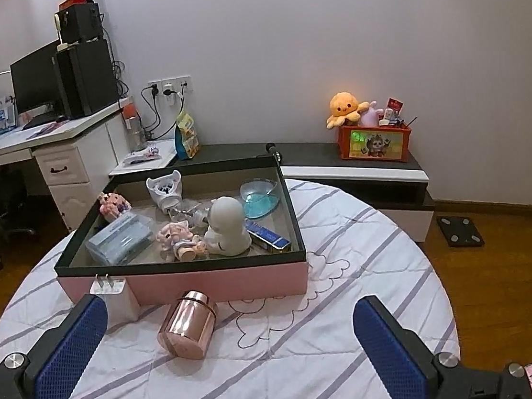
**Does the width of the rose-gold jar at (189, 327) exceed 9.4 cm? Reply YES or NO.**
NO.

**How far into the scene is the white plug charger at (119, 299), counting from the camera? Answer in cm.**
27.4 cm from the camera.

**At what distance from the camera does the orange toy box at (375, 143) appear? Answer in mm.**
Its depth is about 1151 mm.

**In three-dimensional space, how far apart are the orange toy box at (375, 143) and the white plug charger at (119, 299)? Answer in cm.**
~122.3 cm

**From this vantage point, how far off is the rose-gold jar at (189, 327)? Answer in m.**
Roughly 0.239 m from the viewpoint.

